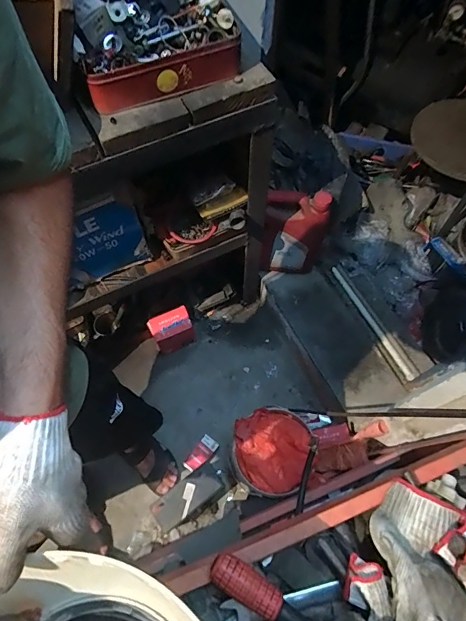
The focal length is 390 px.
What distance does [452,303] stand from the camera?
1.216 metres

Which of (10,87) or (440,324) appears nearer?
(10,87)

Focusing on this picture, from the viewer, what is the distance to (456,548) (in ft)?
1.215

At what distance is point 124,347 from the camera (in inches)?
51.84

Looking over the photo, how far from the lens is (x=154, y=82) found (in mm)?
599

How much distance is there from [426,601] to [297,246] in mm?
909

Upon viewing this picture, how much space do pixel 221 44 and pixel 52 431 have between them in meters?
0.597

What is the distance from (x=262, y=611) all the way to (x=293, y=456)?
0.582 meters

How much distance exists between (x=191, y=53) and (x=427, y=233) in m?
1.224

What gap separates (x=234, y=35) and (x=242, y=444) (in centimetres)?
83.4

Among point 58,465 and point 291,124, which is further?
point 291,124

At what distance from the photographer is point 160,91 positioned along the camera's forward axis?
60.5 cm

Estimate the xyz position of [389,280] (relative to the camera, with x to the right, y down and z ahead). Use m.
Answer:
(0.551, -0.103, 1.373)

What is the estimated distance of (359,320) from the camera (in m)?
1.235

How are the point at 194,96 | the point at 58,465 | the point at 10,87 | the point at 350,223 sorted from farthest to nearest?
the point at 350,223
the point at 194,96
the point at 58,465
the point at 10,87

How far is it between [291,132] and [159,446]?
3.403 ft

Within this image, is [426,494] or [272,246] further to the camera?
[272,246]

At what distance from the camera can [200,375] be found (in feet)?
4.374

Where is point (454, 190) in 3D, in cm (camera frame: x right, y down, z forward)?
(77.5, -41.9, 136.2)

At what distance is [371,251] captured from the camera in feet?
4.606

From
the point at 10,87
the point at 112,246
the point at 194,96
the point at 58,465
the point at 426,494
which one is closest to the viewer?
the point at 10,87

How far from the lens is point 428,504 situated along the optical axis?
415 mm

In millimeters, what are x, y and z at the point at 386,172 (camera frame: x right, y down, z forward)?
(594, -535, 1506)
